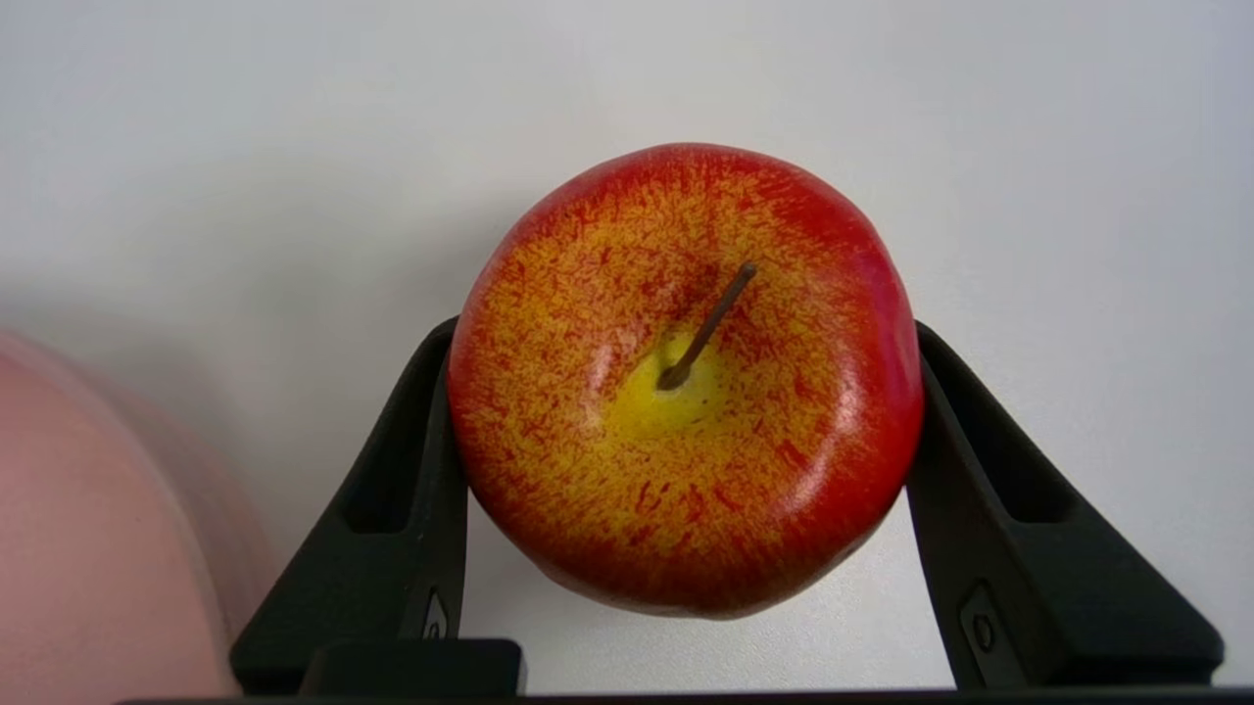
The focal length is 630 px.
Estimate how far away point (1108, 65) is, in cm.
20.7
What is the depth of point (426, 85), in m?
0.182
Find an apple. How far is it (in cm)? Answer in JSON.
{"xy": [690, 481], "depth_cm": 8.1}
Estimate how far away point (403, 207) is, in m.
0.177
